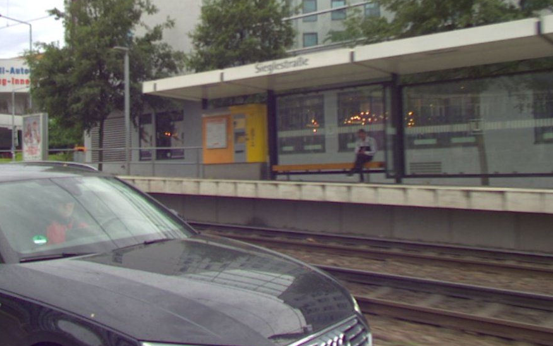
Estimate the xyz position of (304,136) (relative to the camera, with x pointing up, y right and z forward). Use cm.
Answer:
(94, 67, 1707)

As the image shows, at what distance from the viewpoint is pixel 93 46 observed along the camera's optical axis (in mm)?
34603

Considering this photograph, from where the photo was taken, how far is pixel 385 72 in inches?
596

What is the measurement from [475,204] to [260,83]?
619cm

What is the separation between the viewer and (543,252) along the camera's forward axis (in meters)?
12.1

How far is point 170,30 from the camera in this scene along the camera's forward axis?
143ft

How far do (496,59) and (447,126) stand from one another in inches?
68.9

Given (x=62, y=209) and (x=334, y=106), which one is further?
(x=334, y=106)

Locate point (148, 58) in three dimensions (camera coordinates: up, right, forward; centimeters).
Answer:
(681, -790, 3768)

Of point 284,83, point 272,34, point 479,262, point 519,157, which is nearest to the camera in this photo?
point 479,262

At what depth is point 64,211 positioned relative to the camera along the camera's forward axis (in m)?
4.95

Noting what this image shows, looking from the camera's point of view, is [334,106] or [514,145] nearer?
[514,145]

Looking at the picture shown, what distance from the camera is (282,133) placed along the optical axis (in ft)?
57.1

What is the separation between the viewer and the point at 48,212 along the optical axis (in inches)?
194

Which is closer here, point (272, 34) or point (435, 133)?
point (435, 133)

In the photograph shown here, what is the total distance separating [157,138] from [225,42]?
17.5 metres

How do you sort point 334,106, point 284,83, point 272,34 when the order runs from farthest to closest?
1. point 334,106
2. point 272,34
3. point 284,83

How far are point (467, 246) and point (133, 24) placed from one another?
96.7 ft

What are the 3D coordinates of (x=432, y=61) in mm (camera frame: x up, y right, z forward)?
(2320, 3231, 13937)

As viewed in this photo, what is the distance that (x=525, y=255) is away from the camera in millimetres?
11029

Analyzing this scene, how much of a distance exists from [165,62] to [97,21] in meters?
5.60

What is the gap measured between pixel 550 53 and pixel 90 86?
27.0m

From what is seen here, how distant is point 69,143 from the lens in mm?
56171
